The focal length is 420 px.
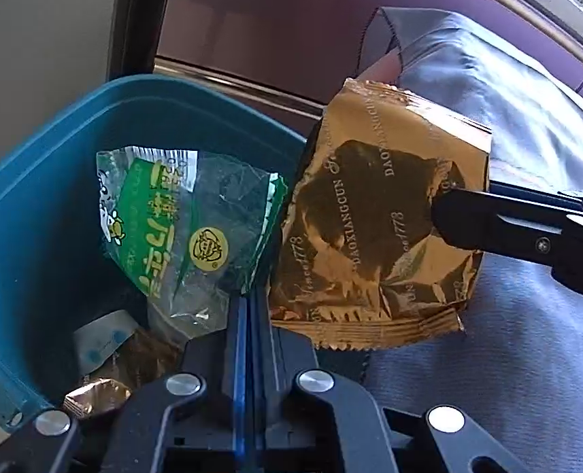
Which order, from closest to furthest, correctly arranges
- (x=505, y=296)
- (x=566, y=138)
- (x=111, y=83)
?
1. (x=505, y=296)
2. (x=111, y=83)
3. (x=566, y=138)

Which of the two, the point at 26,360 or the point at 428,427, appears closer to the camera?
the point at 428,427

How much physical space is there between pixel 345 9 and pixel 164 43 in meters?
0.277

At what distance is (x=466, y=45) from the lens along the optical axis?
0.967 ft

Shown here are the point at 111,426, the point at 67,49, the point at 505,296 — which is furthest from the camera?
the point at 67,49

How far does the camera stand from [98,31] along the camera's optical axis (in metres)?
0.450

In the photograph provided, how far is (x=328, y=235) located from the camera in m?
0.143

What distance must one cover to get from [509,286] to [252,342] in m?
0.108

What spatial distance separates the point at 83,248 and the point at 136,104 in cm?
11.1

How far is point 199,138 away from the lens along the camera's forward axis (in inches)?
9.55

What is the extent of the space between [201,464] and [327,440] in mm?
23

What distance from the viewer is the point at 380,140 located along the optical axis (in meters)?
0.140

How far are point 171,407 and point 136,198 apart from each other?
7.5 centimetres

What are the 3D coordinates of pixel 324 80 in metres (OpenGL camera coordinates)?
(0.056, 0.244, -0.629)

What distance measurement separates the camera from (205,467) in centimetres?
6.8

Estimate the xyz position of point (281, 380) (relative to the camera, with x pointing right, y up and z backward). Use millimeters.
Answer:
(-2, -31, -87)

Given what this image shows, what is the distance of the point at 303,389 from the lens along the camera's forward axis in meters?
0.080

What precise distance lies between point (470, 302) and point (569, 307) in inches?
2.35

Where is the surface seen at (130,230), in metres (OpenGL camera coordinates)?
(-0.051, 0.001, -0.127)

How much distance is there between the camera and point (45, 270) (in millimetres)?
231

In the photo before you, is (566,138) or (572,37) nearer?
(566,138)

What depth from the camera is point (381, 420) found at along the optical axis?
7.1 centimetres
